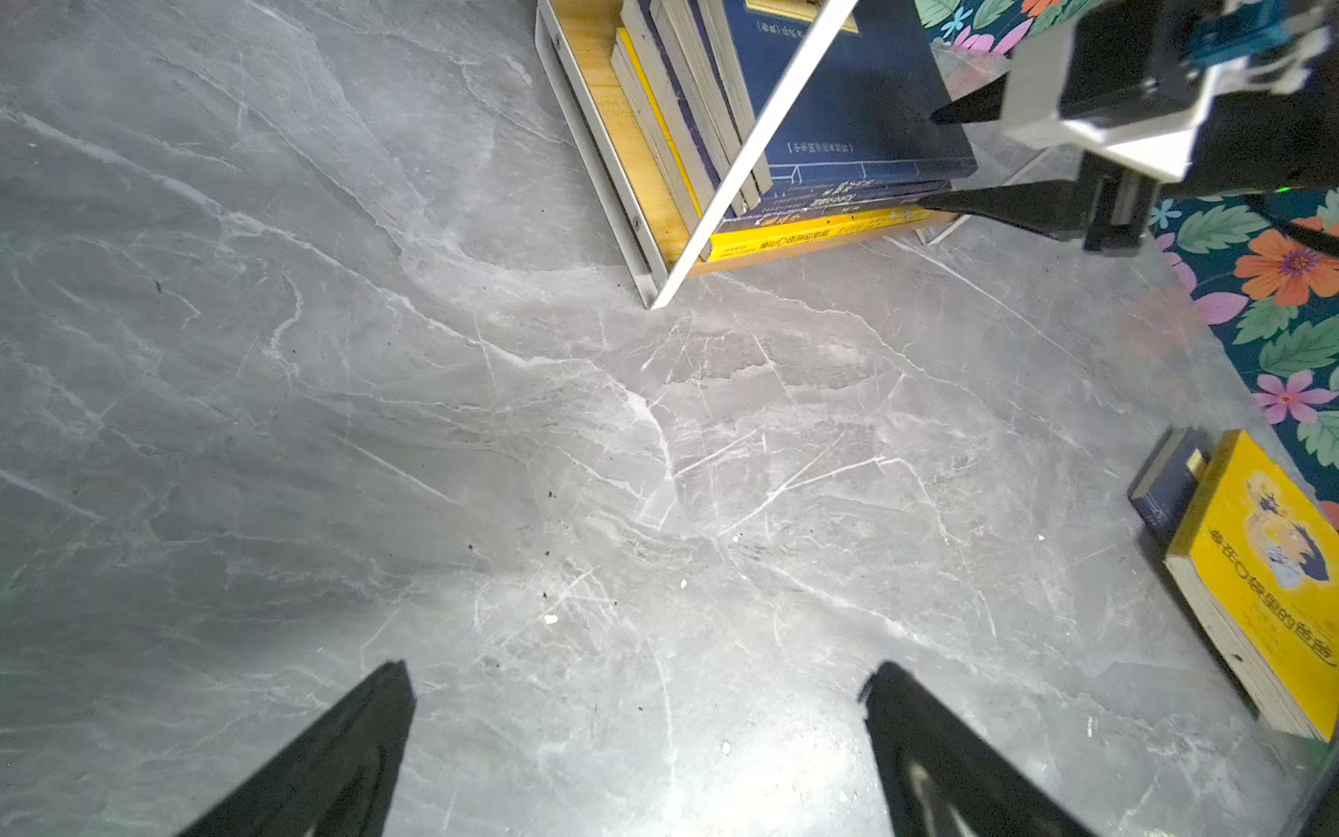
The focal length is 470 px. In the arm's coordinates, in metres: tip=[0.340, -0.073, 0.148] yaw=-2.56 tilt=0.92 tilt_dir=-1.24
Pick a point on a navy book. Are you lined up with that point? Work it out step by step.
Navy book: at (858, 132)
Going straight down, the gripper lands at: (546, 668)
Offset right in the picture: about 0.141 m
Offset up in the picture: about 0.252 m
Picture right, in the arm's axes = (cos(yaw), sin(yaw)) = (cos(-2.56), sin(-2.56)) = (-0.836, -0.549)
Picture up, in the arm's axes = (-sin(yaw), cos(yaw)) = (0.549, -0.836)
Move = offset right * picture right + offset up * picture up = 0.141 * (-0.836, -0.549) + 0.252 * (0.549, -0.836) = (0.020, -0.288) m
Target = tip + move = (0.340, -0.073) + (0.020, -0.288) = (0.360, -0.361) m
Distance to move = sqrt(0.020^2 + (-0.288)^2) = 0.289 m
Lined up (within 0.02 m)? 0.289 >= 0.02, so no
